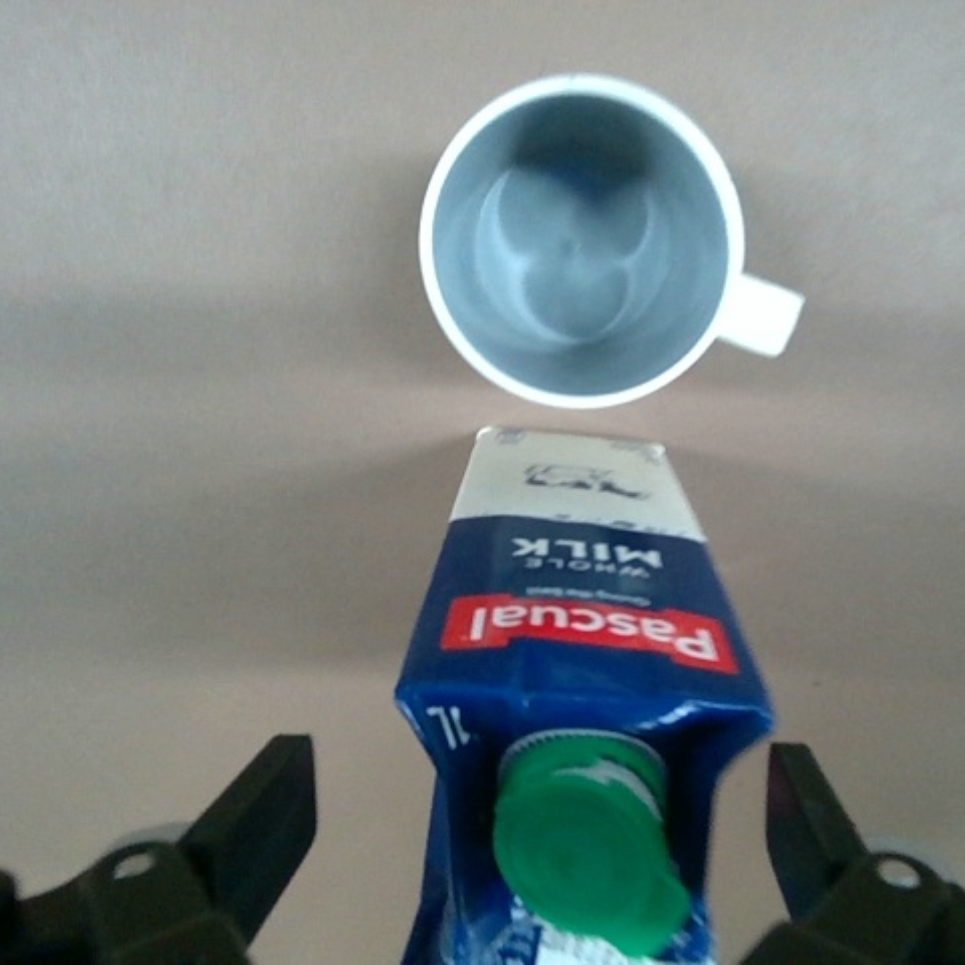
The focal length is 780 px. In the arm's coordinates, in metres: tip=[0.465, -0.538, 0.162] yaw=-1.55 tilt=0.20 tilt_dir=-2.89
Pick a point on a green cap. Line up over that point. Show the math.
Green cap: at (582, 853)
Spot straight below the gripper: (542, 785)
Offset right in the image ≈ 0.008 m
Offset up in the image ≈ 0.013 m (measured in the arm's xy plane; from this camera angle, the point appears below the landing spot)
Image right, in the arm's axes = (cos(yaw), sin(yaw)) = (cos(-1.55), sin(-1.55)) = (0.021, -1.000)
Image up, in the arm's axes = (-sin(yaw), cos(yaw)) = (1.000, 0.021)
Move = offset right · image right + offset up · image up = 0.008 · (0.021, -1.000) + 0.013 · (1.000, 0.021) = (0.013, -0.008) m
New position = tip + move = (0.465, -0.538) + (0.013, -0.008) = (0.478, -0.546) m
Distance to move = √(0.013² + (-0.008)²) = 0.015 m
Lined up already (within 0.02 m)? 0.015 < 0.02, so yes
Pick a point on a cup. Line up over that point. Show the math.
Cup: at (582, 250)
Spot straight below the gripper: (542, 785)
Offset right in the image ≈ 0.017 m
Offset up in the image ≈ 0.110 m
Image right, in the arm's axes = (cos(yaw), sin(yaw)) = (cos(-1.55), sin(-1.55)) = (0.021, -1.000)
Image up, in the arm's axes = (-sin(yaw), cos(yaw)) = (1.000, 0.021)
Move = offset right · image right + offset up · image up = 0.017 · (0.021, -1.000) + 0.110 · (1.000, 0.021) = (0.110, -0.015) m
New position = tip + move = (0.465, -0.538) + (0.110, -0.015) = (0.575, -0.553) m
Distance to move = √(0.110² + (-0.015)²) = 0.111 m
Lined up already (within 0.02 m)? 0.111 ≥ 0.02, so no
